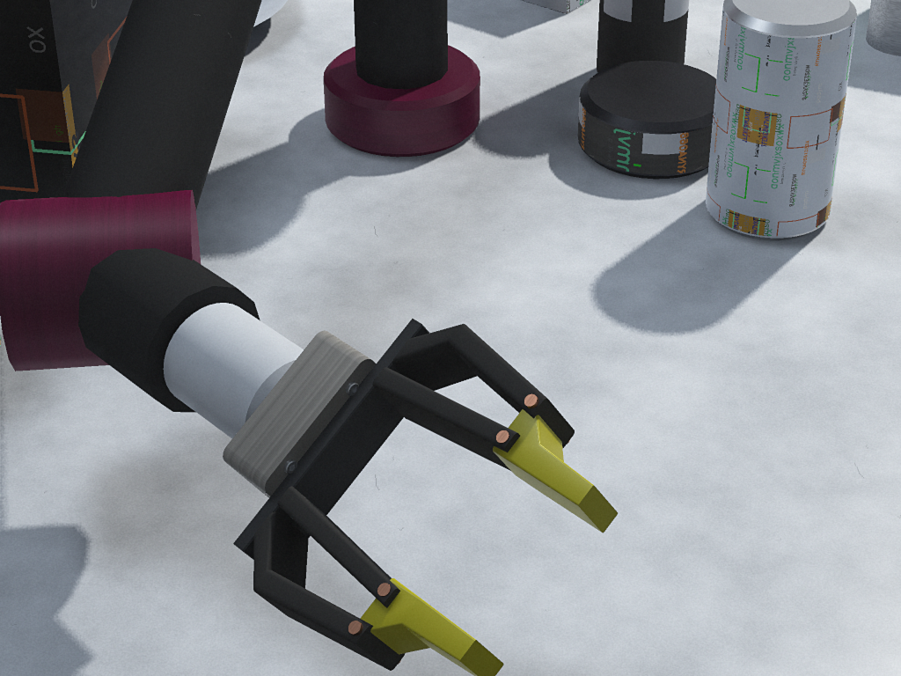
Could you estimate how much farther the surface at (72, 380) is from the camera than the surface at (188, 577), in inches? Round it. 4
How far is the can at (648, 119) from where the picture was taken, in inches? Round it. 38
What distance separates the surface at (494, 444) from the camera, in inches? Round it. 23
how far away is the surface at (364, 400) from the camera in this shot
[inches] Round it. 24
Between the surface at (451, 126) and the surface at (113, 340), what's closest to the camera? surface at (113, 340)
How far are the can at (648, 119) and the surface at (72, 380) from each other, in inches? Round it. 14
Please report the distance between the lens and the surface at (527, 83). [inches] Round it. 43
